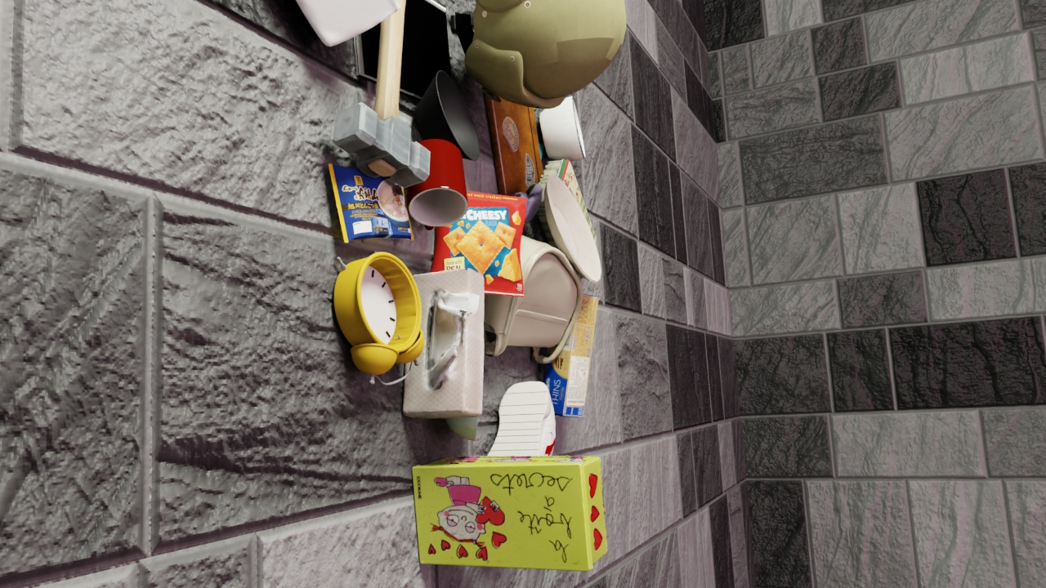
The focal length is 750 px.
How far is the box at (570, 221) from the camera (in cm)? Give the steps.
Edge pixels: (551, 161), (590, 282)
Real span ~ 23.0 cm
Span in pixels = sqrt((590 - 551)**2 + (282 - 161)**2) = 127 px
Distance from the camera = focal length * real span / span in pixels = 750 * 23.0 / 127 = 135.8 cm
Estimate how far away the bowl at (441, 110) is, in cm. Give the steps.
Edge pixels: (438, 70), (476, 160)
Real span ~ 12.9 cm
Span in pixels = sqrt((476 - 438)**2 + (160 - 70)**2) = 98 px
Distance from the camera = focal length * real span / span in pixels = 750 * 12.9 / 98 = 98.7 cm
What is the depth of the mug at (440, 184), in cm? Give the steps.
Edge pixels: (437, 138), (437, 227)
Real span ~ 11.3 cm
Span in pixels = 227 - 138 = 89 px
Distance from the camera = focal length * real span / span in pixels = 750 * 11.3 / 89 = 95.2 cm
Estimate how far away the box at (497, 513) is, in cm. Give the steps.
Edge pixels: (415, 513), (605, 513)
Real span ~ 22.6 cm
Span in pixels = 605 - 415 = 190 px
Distance from the camera = focal length * real span / span in pixels = 750 * 22.6 / 190 = 89.2 cm
